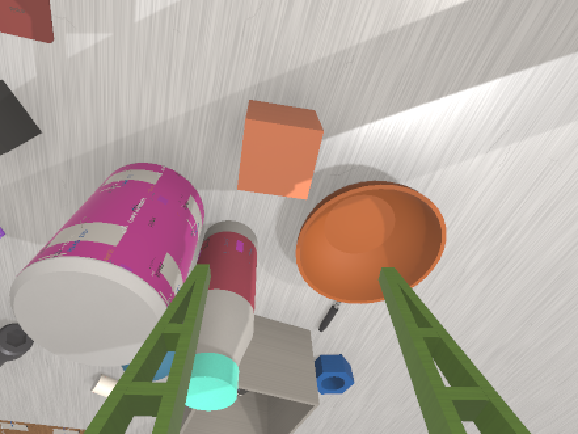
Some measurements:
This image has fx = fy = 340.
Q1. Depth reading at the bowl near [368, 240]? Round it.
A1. 27 centimetres

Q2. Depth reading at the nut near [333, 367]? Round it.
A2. 34 centimetres

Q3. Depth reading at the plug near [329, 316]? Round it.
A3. 31 centimetres

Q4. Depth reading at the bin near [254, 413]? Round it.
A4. 34 centimetres

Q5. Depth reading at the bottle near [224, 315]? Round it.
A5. 18 centimetres

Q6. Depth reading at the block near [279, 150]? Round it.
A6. 18 centimetres

